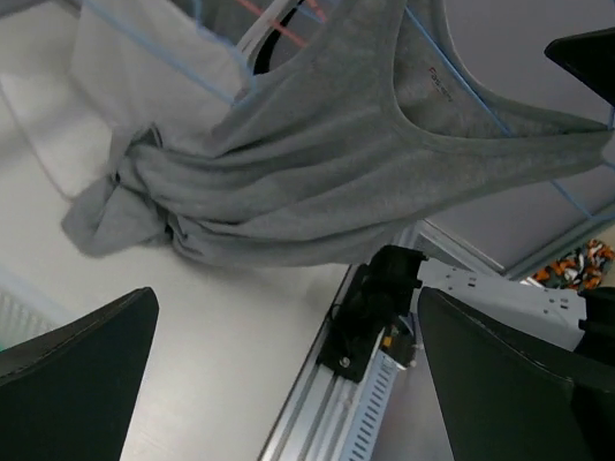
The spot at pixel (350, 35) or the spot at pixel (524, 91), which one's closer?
the spot at pixel (350, 35)
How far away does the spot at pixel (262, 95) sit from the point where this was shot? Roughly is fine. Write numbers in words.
five hundred seven millimetres
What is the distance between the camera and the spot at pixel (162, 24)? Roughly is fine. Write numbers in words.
five hundred forty-eight millimetres
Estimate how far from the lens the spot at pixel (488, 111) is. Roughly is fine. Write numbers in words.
four hundred twenty-nine millimetres
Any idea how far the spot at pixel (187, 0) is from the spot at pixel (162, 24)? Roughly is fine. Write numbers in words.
seventy-seven millimetres
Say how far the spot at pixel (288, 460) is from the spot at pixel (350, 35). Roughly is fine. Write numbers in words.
four hundred seventy-two millimetres
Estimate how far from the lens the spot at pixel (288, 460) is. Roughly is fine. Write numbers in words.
five hundred twenty-seven millimetres
